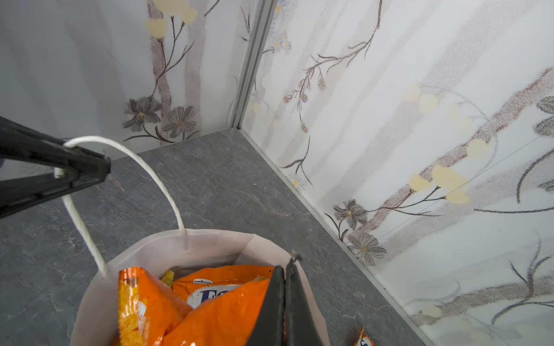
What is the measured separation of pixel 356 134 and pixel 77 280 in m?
0.615

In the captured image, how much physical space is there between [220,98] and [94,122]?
319 millimetres

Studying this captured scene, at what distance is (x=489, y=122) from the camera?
346mm

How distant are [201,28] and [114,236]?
459 mm

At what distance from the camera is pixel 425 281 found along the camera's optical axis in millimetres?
502

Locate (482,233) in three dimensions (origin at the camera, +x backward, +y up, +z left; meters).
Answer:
(-0.401, -0.130, -0.405)

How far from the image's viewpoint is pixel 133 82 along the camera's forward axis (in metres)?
0.433

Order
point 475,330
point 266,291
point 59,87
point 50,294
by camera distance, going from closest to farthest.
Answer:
point 266,291
point 50,294
point 59,87
point 475,330

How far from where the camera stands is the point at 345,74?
0.469 meters

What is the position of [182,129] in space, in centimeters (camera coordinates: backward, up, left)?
(-61.6, 10.9, 32.1)

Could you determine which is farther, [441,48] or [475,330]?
[475,330]

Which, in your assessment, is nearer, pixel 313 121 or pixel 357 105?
pixel 357 105

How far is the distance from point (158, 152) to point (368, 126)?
0.555 metres

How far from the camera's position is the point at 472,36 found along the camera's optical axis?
325mm

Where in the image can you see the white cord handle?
(156, 176)

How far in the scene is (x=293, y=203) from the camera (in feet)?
2.010

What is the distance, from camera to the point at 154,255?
0.202 m

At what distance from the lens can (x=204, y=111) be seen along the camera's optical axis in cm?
62.9
